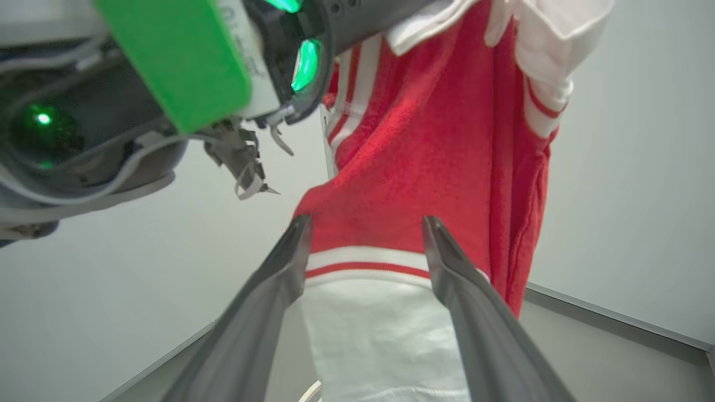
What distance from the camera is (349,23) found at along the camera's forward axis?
0.296ft

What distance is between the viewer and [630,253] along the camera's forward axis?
523mm

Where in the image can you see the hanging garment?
[424, 139]

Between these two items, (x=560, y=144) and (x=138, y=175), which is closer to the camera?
(x=138, y=175)

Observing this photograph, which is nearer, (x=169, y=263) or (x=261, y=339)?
(x=261, y=339)

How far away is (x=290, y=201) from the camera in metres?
0.731

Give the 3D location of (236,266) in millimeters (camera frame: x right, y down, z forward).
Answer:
(-284, 160, 652)

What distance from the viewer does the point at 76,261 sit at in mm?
413

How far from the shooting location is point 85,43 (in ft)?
0.216

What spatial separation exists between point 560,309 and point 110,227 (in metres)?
0.986

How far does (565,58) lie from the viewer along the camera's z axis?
0.282 ft

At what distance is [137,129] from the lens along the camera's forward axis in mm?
78

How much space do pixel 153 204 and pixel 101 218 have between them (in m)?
0.077

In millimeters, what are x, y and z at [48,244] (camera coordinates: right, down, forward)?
(-450, 66, 381)

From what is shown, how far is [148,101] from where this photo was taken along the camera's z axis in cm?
7.7

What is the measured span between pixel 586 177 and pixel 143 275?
864mm

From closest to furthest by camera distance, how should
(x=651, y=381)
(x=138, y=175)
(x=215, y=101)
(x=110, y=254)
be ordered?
1. (x=215, y=101)
2. (x=138, y=175)
3. (x=110, y=254)
4. (x=651, y=381)

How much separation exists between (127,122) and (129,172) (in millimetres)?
16
